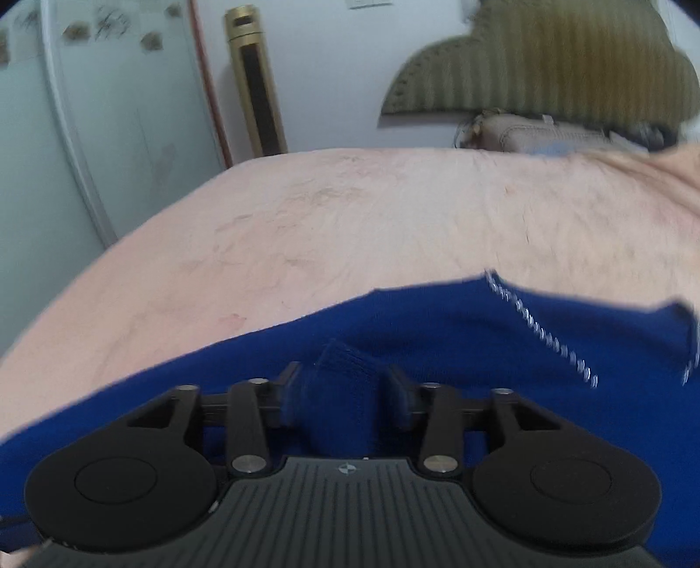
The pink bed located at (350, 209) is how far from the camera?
38.5 centimeters.
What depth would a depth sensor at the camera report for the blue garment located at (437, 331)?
20.1 centimeters.
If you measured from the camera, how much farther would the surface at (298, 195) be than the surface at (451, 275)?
19.2 centimeters.
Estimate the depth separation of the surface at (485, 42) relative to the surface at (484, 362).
74.4 centimeters.
